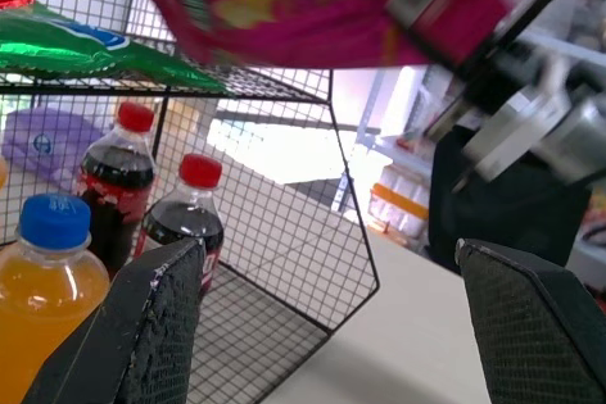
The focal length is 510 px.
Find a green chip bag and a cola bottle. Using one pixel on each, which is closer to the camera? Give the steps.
Green chip bag: at (30, 40), depth: about 17.5 cm
Cola bottle: at (114, 176), depth: about 38.0 cm
Comparison: 17.5 < 38.0
Closer to the camera: green chip bag
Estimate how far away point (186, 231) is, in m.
0.34
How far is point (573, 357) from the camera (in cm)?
6.4
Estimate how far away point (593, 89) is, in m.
0.32
